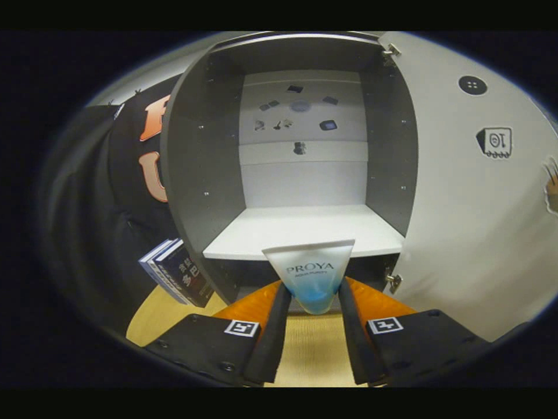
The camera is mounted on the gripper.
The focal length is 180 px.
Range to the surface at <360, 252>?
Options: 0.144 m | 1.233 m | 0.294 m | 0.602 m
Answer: 0.294 m
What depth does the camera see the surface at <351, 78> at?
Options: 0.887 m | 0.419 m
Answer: 0.419 m
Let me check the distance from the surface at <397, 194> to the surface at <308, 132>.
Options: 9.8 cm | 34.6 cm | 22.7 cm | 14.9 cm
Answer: 34.6 cm
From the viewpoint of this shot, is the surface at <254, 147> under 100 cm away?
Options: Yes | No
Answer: Yes
